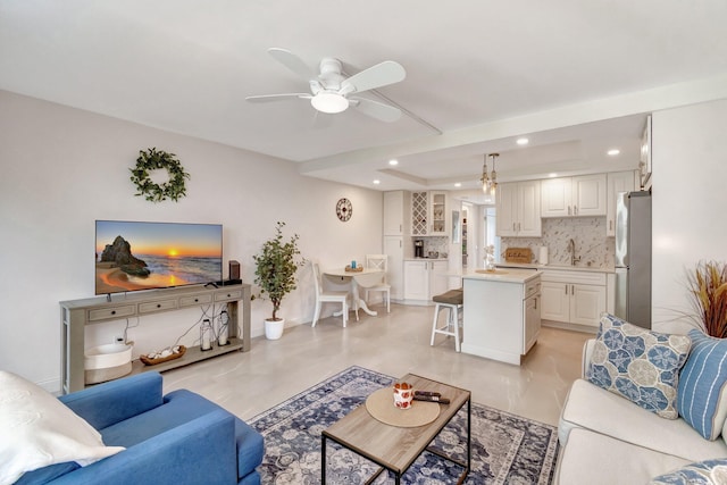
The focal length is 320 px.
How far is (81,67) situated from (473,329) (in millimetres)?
4078

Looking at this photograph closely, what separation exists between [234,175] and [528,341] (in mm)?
3921

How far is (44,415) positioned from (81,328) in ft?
6.47

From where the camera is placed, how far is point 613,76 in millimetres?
2221

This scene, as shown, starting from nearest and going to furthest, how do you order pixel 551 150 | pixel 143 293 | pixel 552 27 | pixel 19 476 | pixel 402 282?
pixel 19 476
pixel 552 27
pixel 143 293
pixel 551 150
pixel 402 282

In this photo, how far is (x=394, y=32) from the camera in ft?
5.74

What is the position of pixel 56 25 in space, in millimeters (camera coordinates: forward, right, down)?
(1714, -1632, -1152)

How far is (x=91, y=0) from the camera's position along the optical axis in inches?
60.7

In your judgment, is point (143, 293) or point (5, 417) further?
point (143, 293)

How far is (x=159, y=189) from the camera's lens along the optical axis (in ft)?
10.9

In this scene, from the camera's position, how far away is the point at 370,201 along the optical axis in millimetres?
6375

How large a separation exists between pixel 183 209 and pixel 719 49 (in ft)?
14.7

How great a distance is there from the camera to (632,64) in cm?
206

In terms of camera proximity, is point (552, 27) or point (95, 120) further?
point (95, 120)

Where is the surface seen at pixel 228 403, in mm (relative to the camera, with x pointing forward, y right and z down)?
(2551, -1064, 1275)

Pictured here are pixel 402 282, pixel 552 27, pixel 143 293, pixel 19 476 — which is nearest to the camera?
pixel 19 476

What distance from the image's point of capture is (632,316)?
2.57 m

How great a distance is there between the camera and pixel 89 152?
2.90m

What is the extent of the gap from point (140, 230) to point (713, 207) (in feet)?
15.3

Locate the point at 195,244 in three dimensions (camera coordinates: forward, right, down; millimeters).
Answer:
(3492, -1813, 25)

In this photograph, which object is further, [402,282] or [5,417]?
[402,282]

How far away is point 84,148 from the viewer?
288 cm

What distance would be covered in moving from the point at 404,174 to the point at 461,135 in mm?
2134
